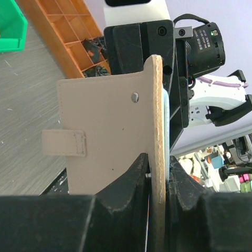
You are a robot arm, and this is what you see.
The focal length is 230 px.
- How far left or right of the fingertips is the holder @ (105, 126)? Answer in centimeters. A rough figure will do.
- Relative to the jaws, the side-to-side position of the holder @ (105, 126) is 4 cm left.
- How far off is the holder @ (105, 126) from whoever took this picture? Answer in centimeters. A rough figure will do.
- In camera coordinates, the holder @ (105, 126) has a depth of 16 cm.
